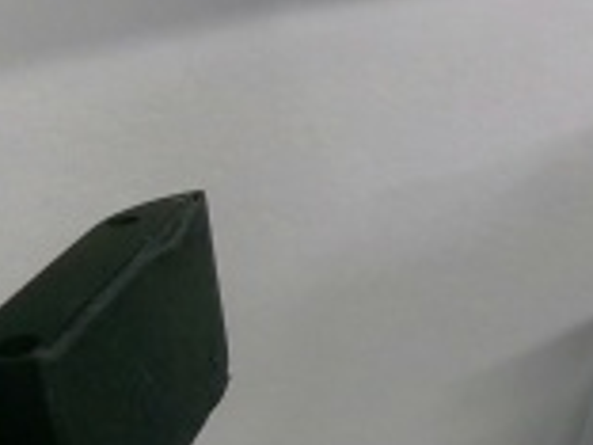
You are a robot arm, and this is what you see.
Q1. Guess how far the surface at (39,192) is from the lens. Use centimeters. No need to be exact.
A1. 20

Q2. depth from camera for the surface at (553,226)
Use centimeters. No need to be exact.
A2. 21

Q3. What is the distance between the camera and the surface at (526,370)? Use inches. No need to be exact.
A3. 7

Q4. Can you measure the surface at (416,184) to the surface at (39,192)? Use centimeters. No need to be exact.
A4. 9

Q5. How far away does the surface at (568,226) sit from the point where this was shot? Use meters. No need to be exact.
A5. 0.21

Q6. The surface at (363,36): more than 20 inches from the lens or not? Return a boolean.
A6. false

